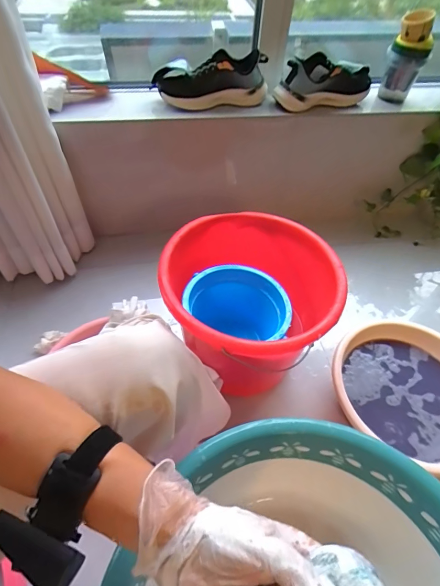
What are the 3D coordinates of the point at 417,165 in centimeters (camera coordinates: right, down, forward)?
(60.6, -39.2, 107.1)

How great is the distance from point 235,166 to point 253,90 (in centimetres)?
22.2

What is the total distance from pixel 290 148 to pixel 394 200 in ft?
1.252

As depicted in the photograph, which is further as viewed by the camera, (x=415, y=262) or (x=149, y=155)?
(x=415, y=262)

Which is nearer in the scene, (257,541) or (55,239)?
(257,541)

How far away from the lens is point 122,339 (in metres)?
0.333

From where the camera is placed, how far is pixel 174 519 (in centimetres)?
24.8

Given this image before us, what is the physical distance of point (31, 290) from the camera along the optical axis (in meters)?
0.975

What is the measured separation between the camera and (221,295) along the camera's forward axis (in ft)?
2.465

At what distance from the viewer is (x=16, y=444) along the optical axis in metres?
0.251

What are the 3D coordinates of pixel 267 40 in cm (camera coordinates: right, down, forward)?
(12.6, -66.7, 91.9)

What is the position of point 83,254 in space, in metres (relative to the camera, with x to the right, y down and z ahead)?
(-0.400, -0.113, 1.021)

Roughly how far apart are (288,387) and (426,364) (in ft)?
1.037

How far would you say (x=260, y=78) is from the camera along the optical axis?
0.909 m

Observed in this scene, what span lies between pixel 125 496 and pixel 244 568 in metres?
0.093

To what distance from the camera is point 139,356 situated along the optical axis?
32.3 cm

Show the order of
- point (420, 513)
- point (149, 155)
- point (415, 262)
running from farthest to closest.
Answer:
1. point (415, 262)
2. point (149, 155)
3. point (420, 513)

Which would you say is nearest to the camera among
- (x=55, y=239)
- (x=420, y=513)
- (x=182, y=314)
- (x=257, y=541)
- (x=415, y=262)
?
(x=257, y=541)

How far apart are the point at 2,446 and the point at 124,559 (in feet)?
0.492

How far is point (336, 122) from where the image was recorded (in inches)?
39.89

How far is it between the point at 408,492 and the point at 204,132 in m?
0.865

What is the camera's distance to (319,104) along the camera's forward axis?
941mm

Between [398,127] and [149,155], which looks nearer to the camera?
[149,155]
